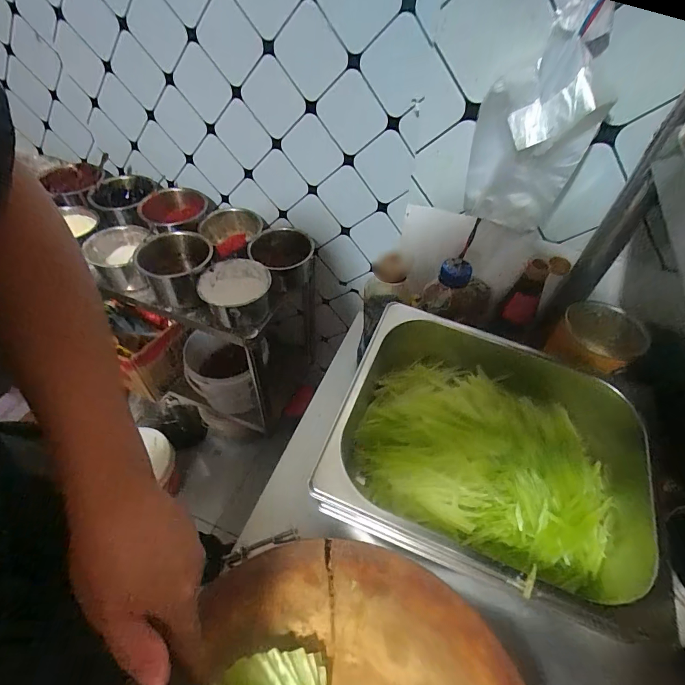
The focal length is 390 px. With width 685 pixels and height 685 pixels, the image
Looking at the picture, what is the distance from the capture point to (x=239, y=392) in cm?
93.9

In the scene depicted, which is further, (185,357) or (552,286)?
(185,357)

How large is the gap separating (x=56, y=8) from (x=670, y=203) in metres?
1.090

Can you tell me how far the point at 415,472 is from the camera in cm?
42.2

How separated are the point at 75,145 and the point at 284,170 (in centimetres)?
60.9

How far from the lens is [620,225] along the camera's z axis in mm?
462

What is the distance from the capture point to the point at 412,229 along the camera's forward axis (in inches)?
23.99

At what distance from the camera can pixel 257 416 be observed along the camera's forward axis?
101.0 centimetres

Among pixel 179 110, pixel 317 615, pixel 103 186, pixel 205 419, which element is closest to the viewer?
pixel 317 615

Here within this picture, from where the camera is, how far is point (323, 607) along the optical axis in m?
0.376

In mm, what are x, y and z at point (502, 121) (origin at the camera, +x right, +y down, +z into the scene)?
(175, -242, 422)

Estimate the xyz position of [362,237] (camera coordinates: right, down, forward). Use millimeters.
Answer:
(42, -224, 822)

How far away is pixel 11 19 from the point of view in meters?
0.796

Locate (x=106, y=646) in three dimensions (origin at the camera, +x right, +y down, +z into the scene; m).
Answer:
(-0.150, 0.193, 0.245)

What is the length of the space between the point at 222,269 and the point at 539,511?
2.161ft

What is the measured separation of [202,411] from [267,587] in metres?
0.980

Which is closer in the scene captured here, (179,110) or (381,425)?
(381,425)

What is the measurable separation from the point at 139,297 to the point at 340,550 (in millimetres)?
660

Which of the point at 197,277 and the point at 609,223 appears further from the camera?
the point at 197,277

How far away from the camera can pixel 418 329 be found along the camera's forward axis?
0.554 metres

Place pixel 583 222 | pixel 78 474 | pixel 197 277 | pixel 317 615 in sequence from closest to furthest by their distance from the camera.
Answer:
pixel 78 474 < pixel 317 615 < pixel 583 222 < pixel 197 277

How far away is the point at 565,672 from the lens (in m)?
0.420
